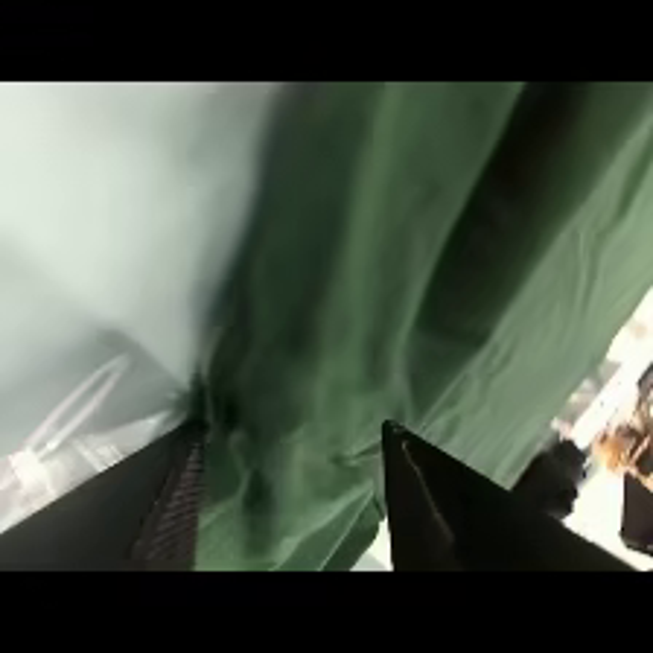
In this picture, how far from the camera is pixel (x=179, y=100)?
About 0.116 metres

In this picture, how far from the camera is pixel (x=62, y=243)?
About 0.117 metres

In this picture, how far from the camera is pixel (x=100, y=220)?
About 0.119 metres

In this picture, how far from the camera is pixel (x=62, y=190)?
About 0.111 metres

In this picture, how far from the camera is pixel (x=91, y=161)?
About 0.111 metres

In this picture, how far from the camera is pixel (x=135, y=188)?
About 0.120 metres

